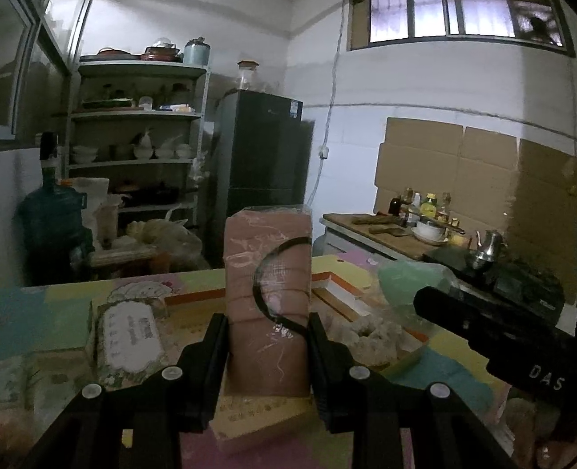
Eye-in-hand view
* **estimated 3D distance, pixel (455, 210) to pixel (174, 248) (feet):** 4.7
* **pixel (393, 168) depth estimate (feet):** 5.3
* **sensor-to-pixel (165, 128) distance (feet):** 6.1
